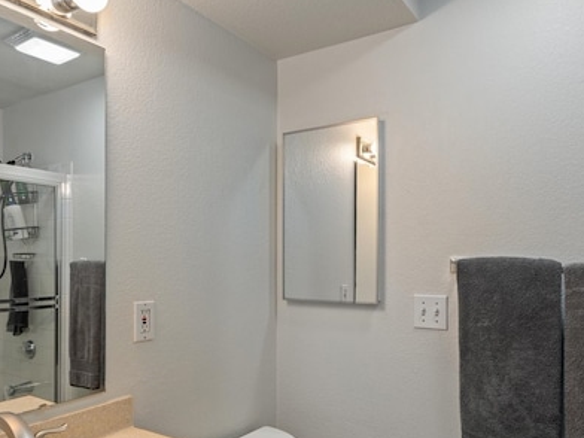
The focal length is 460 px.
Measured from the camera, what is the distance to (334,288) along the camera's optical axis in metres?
1.71

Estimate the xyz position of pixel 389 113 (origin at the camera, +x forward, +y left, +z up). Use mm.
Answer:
(1670, -348, 365)

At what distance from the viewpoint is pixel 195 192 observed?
61.3 inches

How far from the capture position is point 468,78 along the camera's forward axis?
1.53m

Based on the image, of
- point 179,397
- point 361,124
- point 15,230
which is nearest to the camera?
point 15,230

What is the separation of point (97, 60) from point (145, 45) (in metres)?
0.18

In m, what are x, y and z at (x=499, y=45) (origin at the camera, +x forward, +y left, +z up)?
(1.48, -0.65, 0.53)

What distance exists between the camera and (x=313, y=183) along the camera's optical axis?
1795mm

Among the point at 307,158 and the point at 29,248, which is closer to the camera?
the point at 29,248

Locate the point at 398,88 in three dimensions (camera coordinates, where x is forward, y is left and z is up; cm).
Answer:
(166, -38, 45)

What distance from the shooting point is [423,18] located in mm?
1635

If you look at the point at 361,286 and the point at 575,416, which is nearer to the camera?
the point at 575,416

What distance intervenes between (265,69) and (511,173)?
1033 mm

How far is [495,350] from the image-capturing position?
1.30 m

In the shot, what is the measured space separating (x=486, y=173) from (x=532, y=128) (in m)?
0.18

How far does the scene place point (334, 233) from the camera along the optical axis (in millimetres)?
1725

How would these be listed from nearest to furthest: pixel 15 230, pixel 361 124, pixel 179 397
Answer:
pixel 15 230
pixel 179 397
pixel 361 124

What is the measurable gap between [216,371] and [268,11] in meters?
1.24

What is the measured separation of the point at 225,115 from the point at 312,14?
1.46ft

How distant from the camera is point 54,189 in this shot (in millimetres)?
1220

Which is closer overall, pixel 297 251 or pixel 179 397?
pixel 179 397

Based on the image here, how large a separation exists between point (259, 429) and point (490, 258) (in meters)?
1.04

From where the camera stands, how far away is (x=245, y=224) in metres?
1.76
